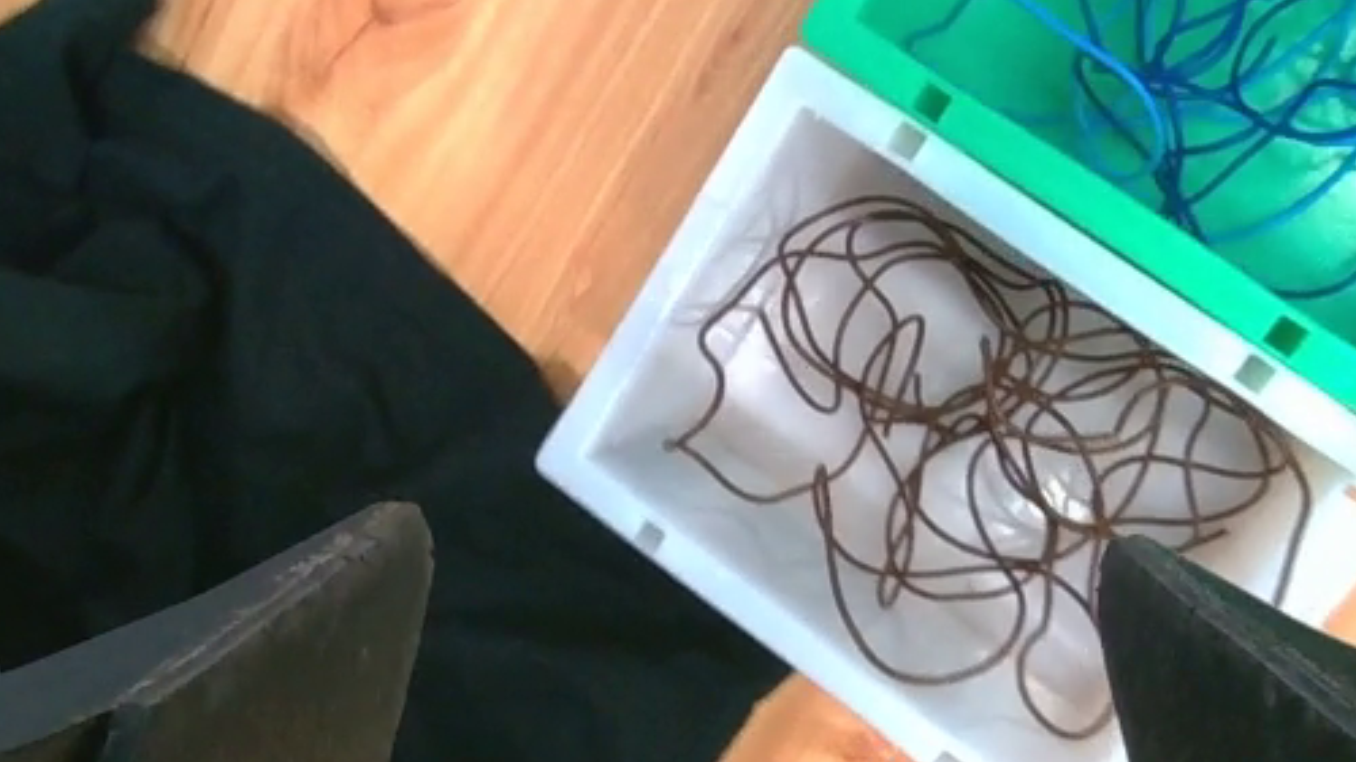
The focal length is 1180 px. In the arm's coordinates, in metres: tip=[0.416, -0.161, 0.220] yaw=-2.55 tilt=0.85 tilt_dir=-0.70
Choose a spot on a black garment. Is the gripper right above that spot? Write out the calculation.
Black garment: at (28, 427)
Spot straight below the gripper: (968, 427)
Error right in the image ≈ -0.279 m
Error up in the image ≈ -0.009 m
Image right, in the arm's axes = (cos(yaw), sin(yaw)) = (cos(-2.55), sin(-2.55)) = (-0.830, -0.558)
Image up, in the arm's axes = (-sin(yaw), cos(yaw)) = (0.558, -0.830)
Move = error right * image right + error up * image up = -0.279 * (-0.830, -0.558) + (-0.009) * (0.558, -0.830) = (0.227, 0.163) m
Goal = tip + move = (0.416, -0.161) + (0.227, 0.163) = (0.643, 0.002) m
Length of the move = sqrt(0.227^2 + 0.163^2) = 0.279 m
Lined up (within 0.02 m)? 0.279 >= 0.02, so no
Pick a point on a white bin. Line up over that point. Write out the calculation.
White bin: at (795, 164)
Spot straight below the gripper: (968, 427)
Error right in the image ≈ -0.036 m
Error up in the image ≈ 0.066 m
Image right, in the arm's axes = (cos(yaw), sin(yaw)) = (cos(-2.55), sin(-2.55)) = (-0.830, -0.558)
Image up, in the arm's axes = (-sin(yaw), cos(yaw)) = (0.558, -0.830)
Move = error right * image right + error up * image up = -0.036 * (-0.830, -0.558) + 0.066 * (0.558, -0.830) = (0.067, -0.035) m
Goal = tip + move = (0.416, -0.161) + (0.067, -0.035) = (0.483, -0.196) m
Length of the move = sqrt(0.067^2 + (-0.035)^2) = 0.076 m
Lined up before the move (within 0.02 m)? 0.076 >= 0.02, so no
